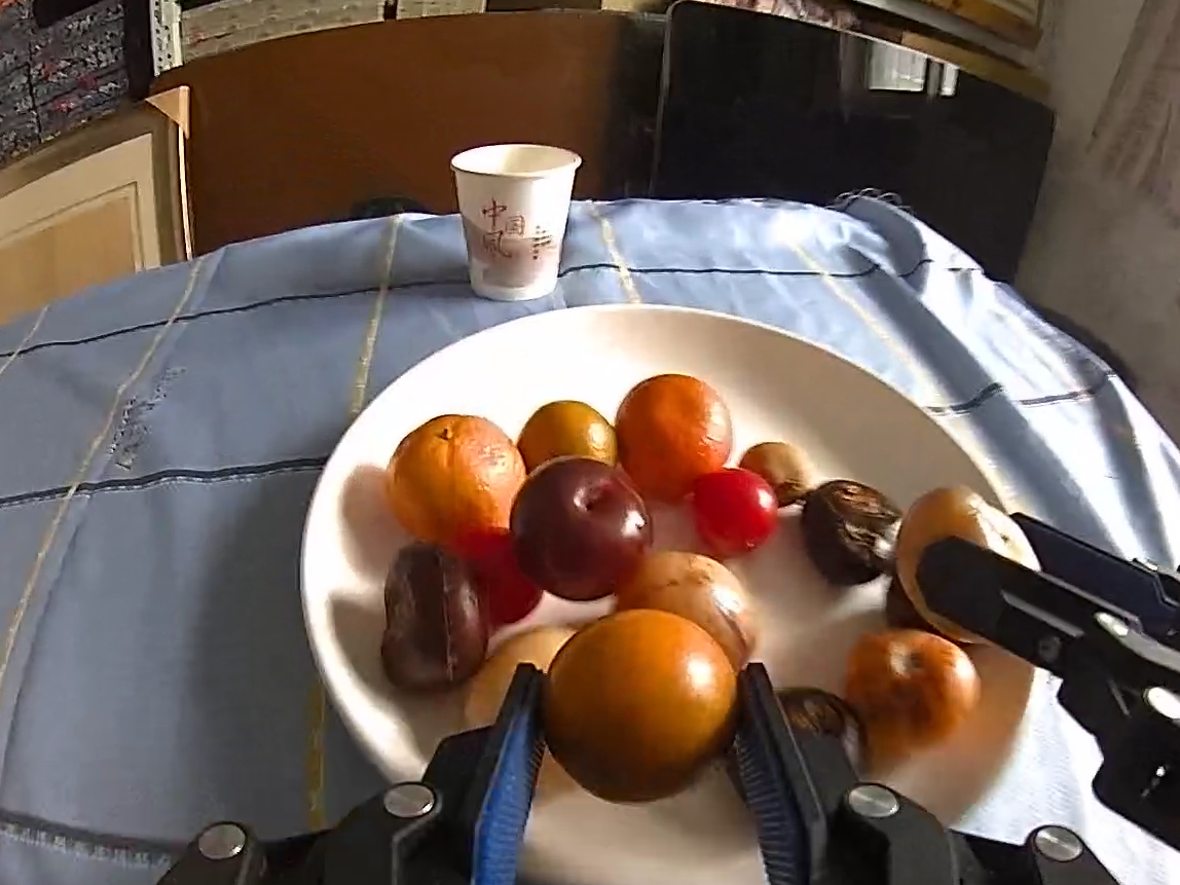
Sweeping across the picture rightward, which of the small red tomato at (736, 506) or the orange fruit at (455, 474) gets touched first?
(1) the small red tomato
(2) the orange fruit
2

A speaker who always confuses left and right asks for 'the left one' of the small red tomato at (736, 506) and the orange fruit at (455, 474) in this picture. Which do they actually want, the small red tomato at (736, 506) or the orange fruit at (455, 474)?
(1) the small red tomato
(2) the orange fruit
1

